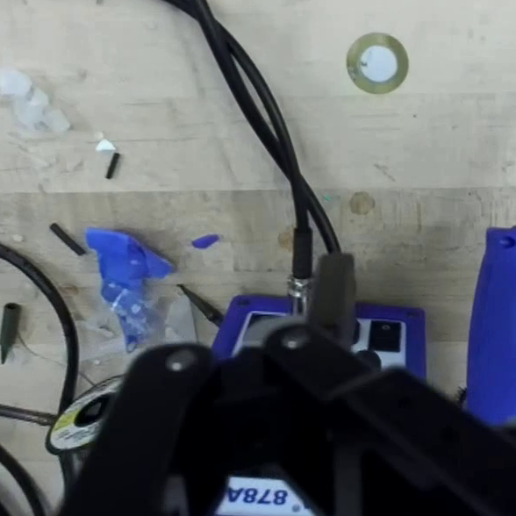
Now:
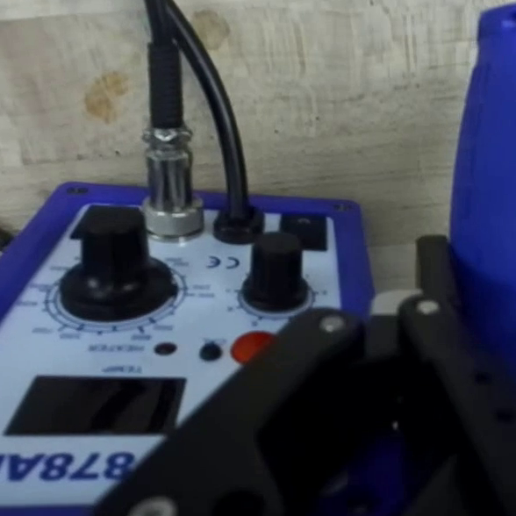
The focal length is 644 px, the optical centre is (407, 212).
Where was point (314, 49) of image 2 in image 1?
[428, 218]
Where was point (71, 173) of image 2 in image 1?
[262, 278]
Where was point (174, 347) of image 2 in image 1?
hidden
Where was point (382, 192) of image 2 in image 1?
[463, 307]
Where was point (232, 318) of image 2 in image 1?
hidden
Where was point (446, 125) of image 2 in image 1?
hidden
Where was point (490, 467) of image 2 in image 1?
on the gripper
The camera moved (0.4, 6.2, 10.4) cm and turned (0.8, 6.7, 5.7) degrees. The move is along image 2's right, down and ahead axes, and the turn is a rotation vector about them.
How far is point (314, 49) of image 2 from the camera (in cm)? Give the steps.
Same point in image 1: (428, 218)
Lens distortion: small
Without the rotation = (428, 218) rotated by (-0.8, -6.7, -5.7) degrees = (354, 229)
Parallax in y = 229 - 49 = 180 px
Pixels from centre = 229 - 212 = 17 px
Depth = (focal length × move down - pixels from centre × move ahead) / parallax = (644 × 6.2 - 17 × 10.4) / 180 = (3992.8 - 176.8) / 180 = 3816 / 180 = 21.2 cm
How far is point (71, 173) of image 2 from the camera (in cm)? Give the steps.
Same point in image 1: (262, 278)
Lens distortion: small
Without the rotation = (262, 278) rotated by (-0.8, -6.7, -5.7) degrees = (188, 308)
Parallax in y = 308 - 173 = 135 px
Pixels from centre = 308 - 212 = 96 px
Depth = (focal length × move down - pixels from centre × move ahead) / parallax = (644 × 6.2 - 96 × 10.4) / 135 = (3992.8 - 998.4) / 135 = 2994.4 / 135 = 22.2 cm
